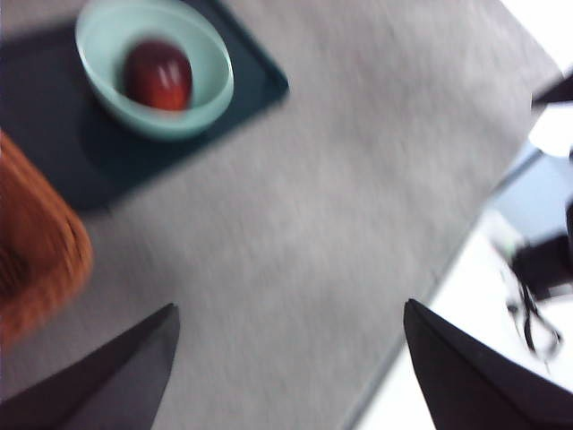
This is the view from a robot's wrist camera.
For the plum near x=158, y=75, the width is 2.2 inches.
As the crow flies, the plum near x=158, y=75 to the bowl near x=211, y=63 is 2.6 inches.
